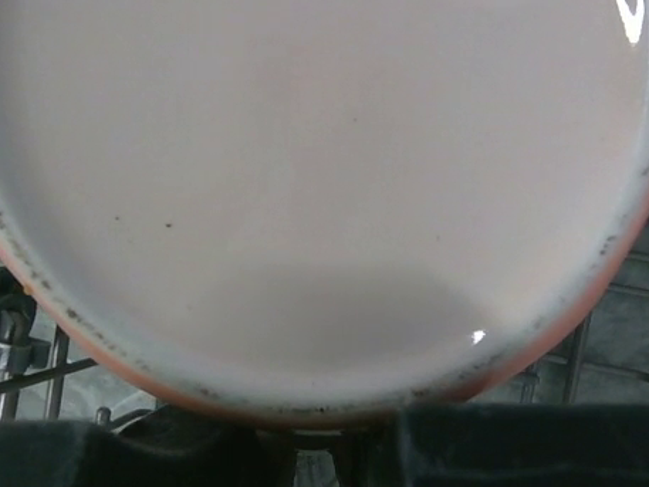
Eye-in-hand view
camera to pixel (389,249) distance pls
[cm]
Pixel (389,249) sits about 7.4 cm away.
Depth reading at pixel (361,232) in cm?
About 7.5 cm from the camera.
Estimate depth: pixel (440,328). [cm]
That's 7.2 cm.
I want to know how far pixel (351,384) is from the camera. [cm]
7.0 cm, roughly.
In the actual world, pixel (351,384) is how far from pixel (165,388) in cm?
Roughly 2.4 cm.
